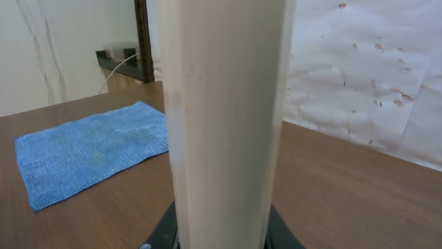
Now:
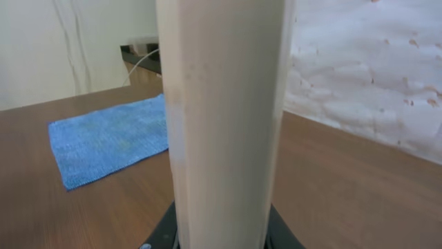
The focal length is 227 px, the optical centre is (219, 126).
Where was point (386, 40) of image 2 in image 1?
[354, 44]
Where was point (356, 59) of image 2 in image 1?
[328, 62]
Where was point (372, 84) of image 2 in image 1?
[344, 86]
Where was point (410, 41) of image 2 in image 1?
[376, 46]
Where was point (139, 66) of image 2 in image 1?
[116, 72]
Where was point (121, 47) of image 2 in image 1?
[97, 52]
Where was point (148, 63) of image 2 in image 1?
[125, 69]
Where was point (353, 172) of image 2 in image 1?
[330, 174]
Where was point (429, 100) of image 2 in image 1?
[395, 101]
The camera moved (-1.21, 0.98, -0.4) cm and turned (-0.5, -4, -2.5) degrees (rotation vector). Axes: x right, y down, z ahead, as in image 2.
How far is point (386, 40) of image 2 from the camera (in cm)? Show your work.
In image 1: (354, 44)
Lens distortion: small
With the camera's turn undone = (354, 44) rotated by (0.5, 4, 2.5) degrees = (381, 44)
Disparity in x = 381 - 386 = -5 px, too small to triangulate
Depth by eye ~ 38.4 cm
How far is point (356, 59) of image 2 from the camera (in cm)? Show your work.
In image 1: (328, 62)
Lens distortion: small
With the camera's turn undone = (328, 62) rotated by (0.5, 4, 2.5) degrees = (351, 63)
Disparity in x = 351 - 356 = -5 px, too small to triangulate
Depth by eye ~ 42.5 cm
